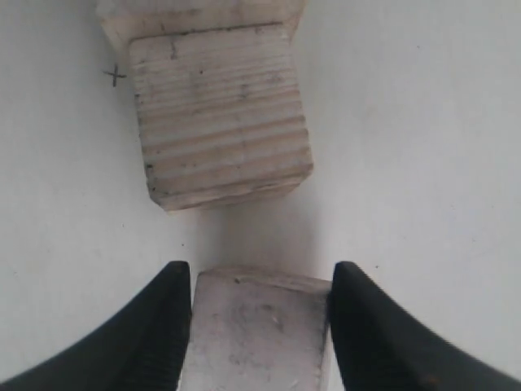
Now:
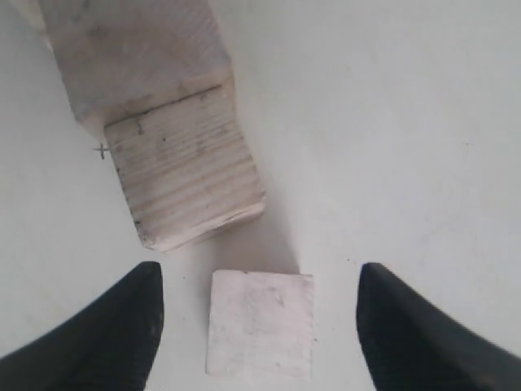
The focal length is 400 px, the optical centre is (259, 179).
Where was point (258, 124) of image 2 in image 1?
[304, 86]
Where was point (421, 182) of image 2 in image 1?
[474, 195]
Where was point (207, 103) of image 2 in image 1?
[265, 38]
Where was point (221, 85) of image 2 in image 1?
[282, 23]
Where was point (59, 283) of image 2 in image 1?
[33, 220]
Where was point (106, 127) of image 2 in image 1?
[132, 41]
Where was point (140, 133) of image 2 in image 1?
[173, 57]
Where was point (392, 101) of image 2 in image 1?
[462, 95]
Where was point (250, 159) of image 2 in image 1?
[302, 120]
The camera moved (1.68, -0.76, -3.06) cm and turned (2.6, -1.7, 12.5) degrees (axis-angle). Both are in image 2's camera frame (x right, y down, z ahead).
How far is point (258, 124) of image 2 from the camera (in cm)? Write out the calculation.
Same point in image 1: (304, 86)
Lens distortion: small
Without the rotation = (304, 86) rotated by (-2.6, 1.7, -12.5) degrees = (296, 96)
Disparity in x = 296 − 258 = 38 px
Pixels from centre = 296 − 259 = 37 px
Depth = (focal length × move right − pixels from centre × move ahead) ÷ disparity = (400 × 1.68 − 37 × (-3.06)) ÷ 38 = (672 − (-113.22)) ÷ 38 = 785.22 ÷ 38 = 20.7 cm
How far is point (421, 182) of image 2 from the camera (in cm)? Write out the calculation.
Same point in image 1: (474, 195)
Lens distortion: small
Without the rotation = (474, 195) rotated by (-2.6, 1.7, -12.5) degrees = (490, 164)
Disparity in x = 490 − 421 = 69 px
Pixels from centre = 490 − 259 = 231 px
Depth = (focal length × move right − pixels from centre × move ahead) ÷ disparity = (400 × 1.68 − 231 × (-3.06)) ÷ 69 = (672 − (-706.86)) ÷ 69 = 1378.86 ÷ 69 = 20.0 cm
